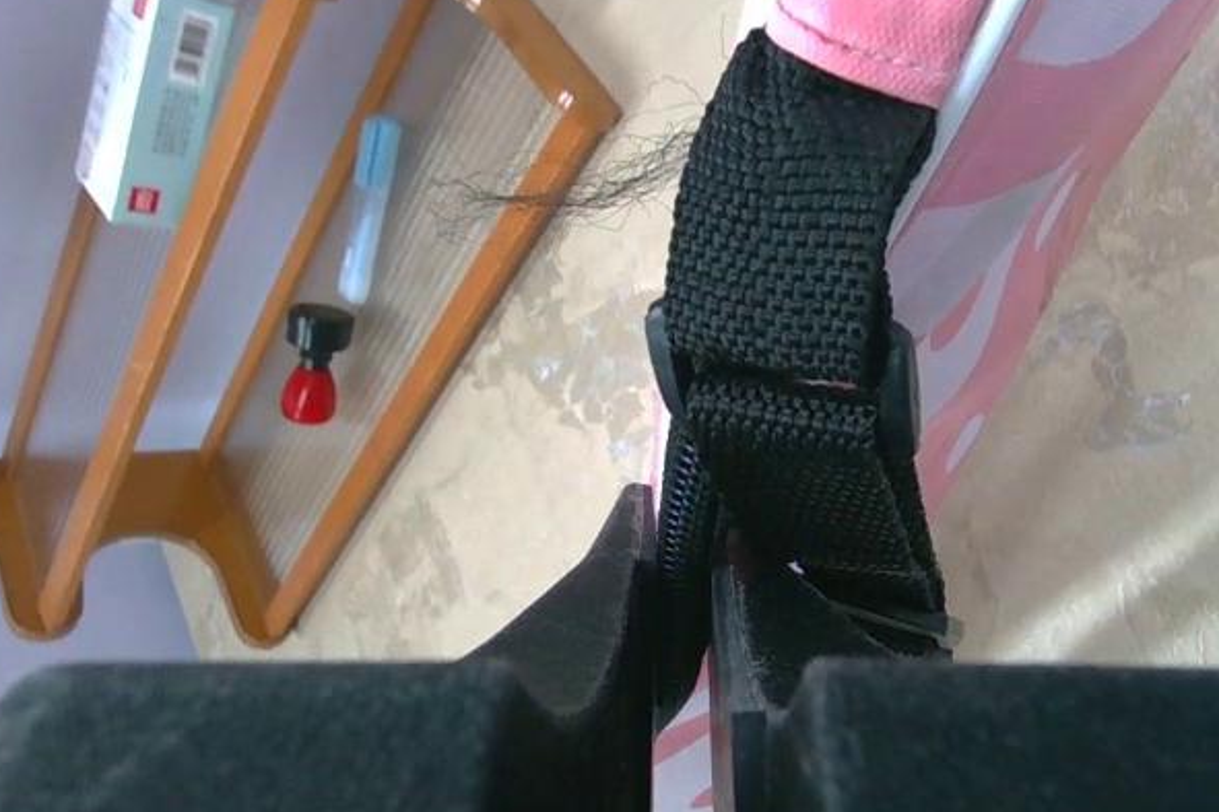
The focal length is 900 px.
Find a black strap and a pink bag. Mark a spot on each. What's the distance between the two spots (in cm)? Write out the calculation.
Black strap: pixel (784, 357), depth ≈ 9.3 cm
Pink bag: pixel (1009, 13), depth ≈ 8.7 cm
Offset across the image ≈ 4.0 cm
Depth offset = 9.3 - 8.7 = 0.6 cm
Straight-line distance = √(offset across the image² + depth offset²) = √(4.0² + 0.6²) = 4.0 cm
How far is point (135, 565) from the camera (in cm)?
86.4
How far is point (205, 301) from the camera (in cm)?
64.4
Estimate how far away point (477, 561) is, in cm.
54.0
